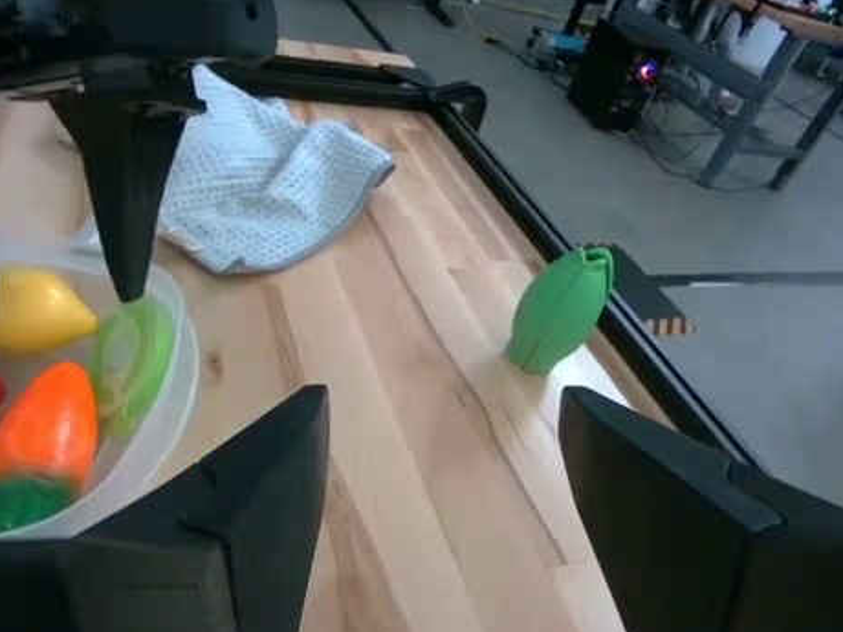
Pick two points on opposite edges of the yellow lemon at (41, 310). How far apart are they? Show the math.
True size ≈ 4.1 cm
Endpoints: (21, 353), (58, 275)
Size in the image = √((58 - 21)² + (353 - 275)²) = 86 px
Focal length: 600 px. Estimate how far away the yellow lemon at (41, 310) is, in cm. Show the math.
Distance = focal length · true size / size in the image = 600 · 4.1 / 86 = 28.6 cm
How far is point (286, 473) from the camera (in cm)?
7.5
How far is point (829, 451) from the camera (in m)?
1.855
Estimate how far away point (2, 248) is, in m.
0.302
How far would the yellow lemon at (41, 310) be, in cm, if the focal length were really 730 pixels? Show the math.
Distance = focal length · true size / size in the image = 730 · 4.1 / 86 = 34.8 cm
